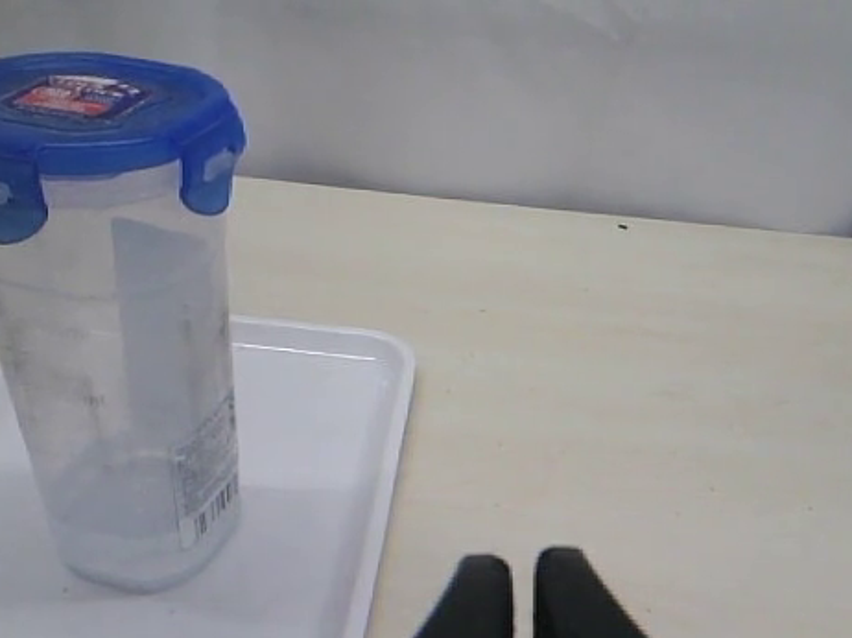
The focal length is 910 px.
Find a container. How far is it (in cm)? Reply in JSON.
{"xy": [118, 388], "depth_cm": 28.4}
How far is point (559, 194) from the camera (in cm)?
67.2
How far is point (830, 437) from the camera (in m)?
0.48
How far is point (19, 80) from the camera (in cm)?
26.1
